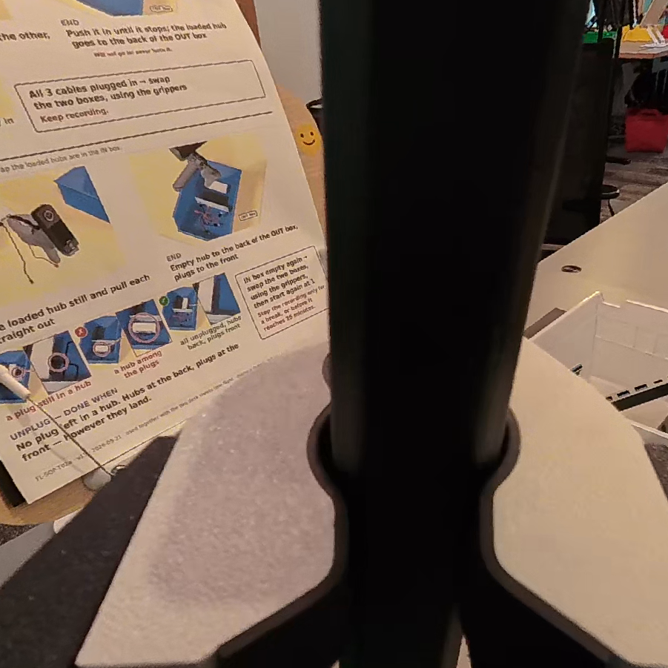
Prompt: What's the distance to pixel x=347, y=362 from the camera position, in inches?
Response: 2.8 inches

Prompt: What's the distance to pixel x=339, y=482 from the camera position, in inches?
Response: 3.4 inches

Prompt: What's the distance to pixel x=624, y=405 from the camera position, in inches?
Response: 22.3 inches

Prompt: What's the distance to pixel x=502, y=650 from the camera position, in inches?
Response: 2.7 inches

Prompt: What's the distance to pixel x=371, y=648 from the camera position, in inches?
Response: 3.8 inches

